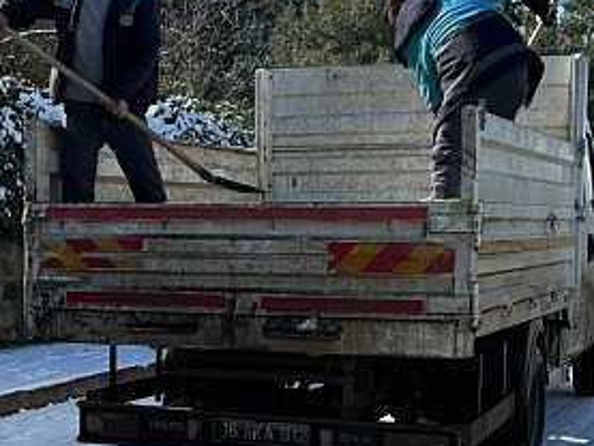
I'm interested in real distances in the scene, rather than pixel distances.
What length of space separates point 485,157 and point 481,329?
0.78 m

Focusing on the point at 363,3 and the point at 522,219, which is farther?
the point at 363,3

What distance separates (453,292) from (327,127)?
343 centimetres

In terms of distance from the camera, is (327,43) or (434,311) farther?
(327,43)

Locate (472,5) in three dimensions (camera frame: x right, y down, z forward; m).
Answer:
(1.04, -1.29, 7.24)

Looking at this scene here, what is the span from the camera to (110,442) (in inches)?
246

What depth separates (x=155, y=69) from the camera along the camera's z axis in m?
6.90

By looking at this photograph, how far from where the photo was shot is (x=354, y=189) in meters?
8.61

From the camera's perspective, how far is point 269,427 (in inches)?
234

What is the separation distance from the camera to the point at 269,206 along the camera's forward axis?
5.69 m

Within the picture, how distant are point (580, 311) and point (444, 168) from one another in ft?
9.06

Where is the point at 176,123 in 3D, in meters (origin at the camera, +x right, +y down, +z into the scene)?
(-1.44, -1.20, 14.35)

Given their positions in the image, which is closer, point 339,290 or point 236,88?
point 339,290

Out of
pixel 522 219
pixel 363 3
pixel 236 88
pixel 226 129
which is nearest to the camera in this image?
pixel 522 219

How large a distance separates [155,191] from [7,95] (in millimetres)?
5708

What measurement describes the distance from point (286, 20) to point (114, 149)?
32247 mm

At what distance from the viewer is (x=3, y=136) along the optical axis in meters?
11.9

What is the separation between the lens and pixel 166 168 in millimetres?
8038

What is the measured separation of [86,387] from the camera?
9.68 meters

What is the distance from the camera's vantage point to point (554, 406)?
32.7 ft

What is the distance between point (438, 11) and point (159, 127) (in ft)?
23.0

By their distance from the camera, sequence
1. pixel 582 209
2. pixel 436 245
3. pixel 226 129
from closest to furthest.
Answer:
pixel 436 245
pixel 582 209
pixel 226 129

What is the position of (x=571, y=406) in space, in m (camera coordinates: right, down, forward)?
(2.18, 1.46, 9.97)
